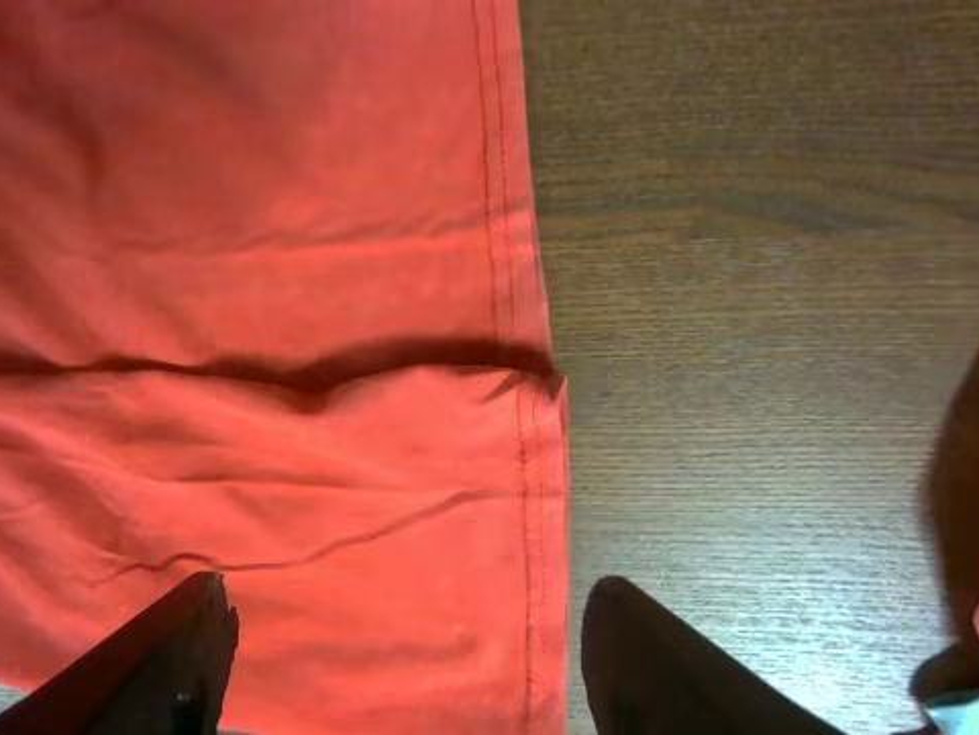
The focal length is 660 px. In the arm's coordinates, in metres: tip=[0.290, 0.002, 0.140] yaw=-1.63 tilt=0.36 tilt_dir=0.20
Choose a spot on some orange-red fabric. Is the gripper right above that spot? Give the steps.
Orange-red fabric: pixel (156, 323)
Spot straight below the gripper: (447, 427)
Gap right in the picture ≈ -0.112 m
Gap up in the picture ≈ 0.038 m
Picture right, in the arm's axes = (cos(yaw), sin(yaw)) = (cos(-1.63), sin(-1.63)) = (-0.059, -0.998)
Picture up, in the arm's axes = (-sin(yaw), cos(yaw)) = (0.998, -0.059)
Move = gap right × picture right + gap up × picture up = -0.112 × (-0.059, -0.998) + 0.038 × (0.998, -0.059) = (0.045, 0.110) m
New position = tip + move = (0.290, 0.002) + (0.045, 0.110) = (0.335, 0.112) m
Distance to move = √(0.045² + 0.110²) = 0.119 m
Lined up (within 0.02 m)? 0.119 ≥ 0.02, so no
